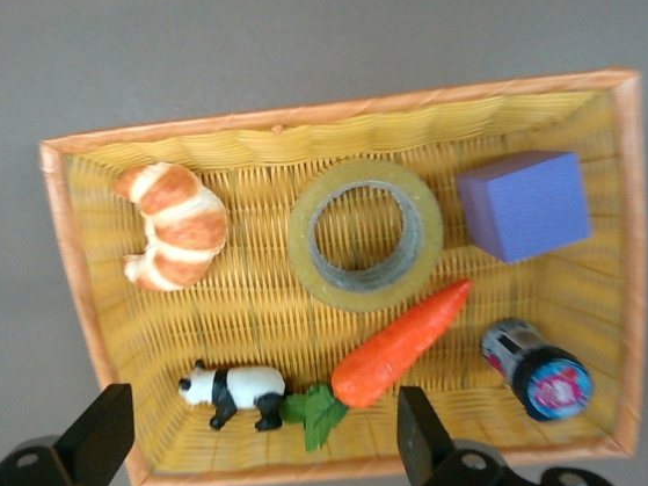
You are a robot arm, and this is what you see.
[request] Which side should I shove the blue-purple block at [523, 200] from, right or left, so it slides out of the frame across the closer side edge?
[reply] left
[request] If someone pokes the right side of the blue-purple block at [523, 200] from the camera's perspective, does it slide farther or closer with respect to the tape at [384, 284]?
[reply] closer
